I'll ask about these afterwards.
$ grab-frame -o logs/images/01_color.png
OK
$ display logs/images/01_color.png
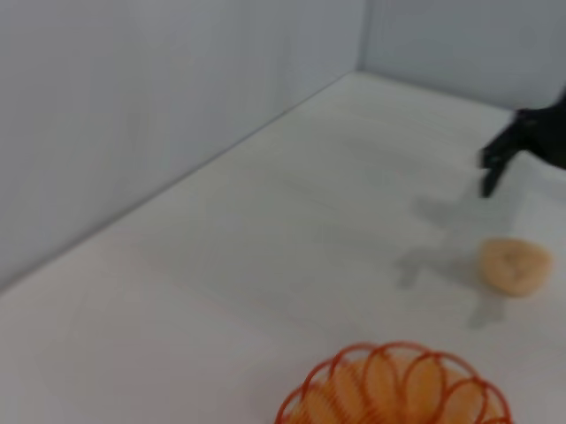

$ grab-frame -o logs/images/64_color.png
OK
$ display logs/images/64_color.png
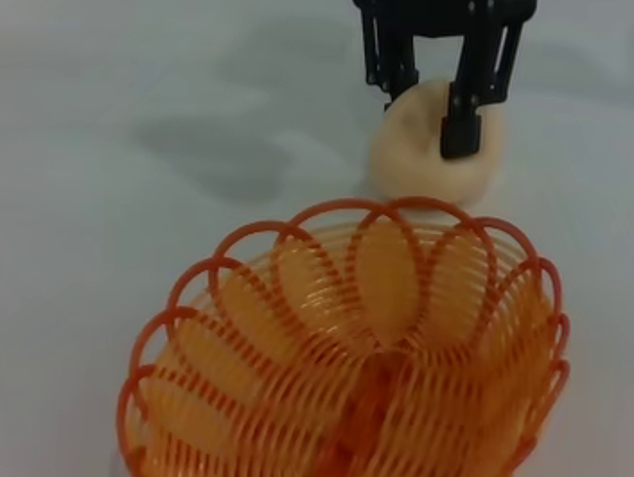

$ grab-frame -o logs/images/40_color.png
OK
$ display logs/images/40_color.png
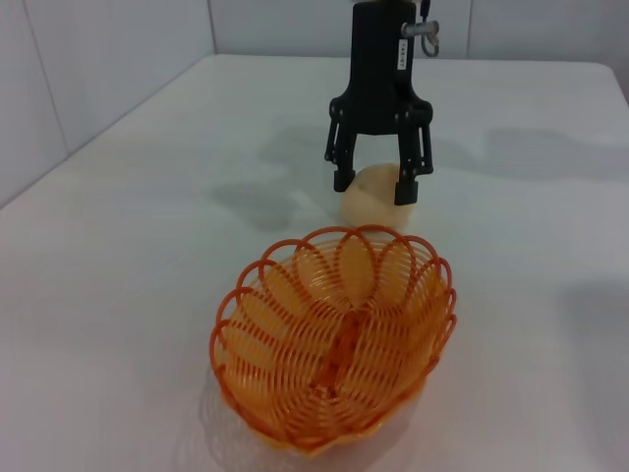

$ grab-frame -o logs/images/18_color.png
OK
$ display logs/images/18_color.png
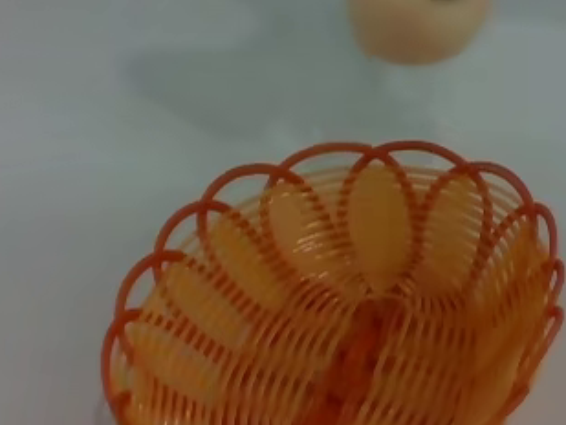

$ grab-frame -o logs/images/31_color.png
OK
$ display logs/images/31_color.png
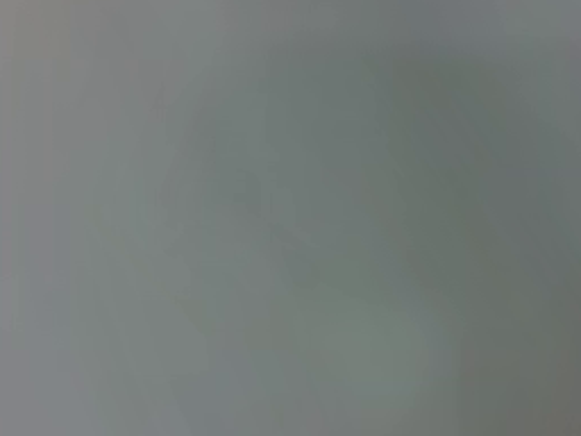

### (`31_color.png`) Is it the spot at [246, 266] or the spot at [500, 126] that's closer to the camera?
the spot at [246, 266]

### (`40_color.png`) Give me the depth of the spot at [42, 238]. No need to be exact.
509 mm

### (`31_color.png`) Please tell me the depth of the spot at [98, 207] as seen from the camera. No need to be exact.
235 mm

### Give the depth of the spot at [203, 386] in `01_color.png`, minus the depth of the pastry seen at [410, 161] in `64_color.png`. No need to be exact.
-85 mm

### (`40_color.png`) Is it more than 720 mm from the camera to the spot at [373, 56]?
no

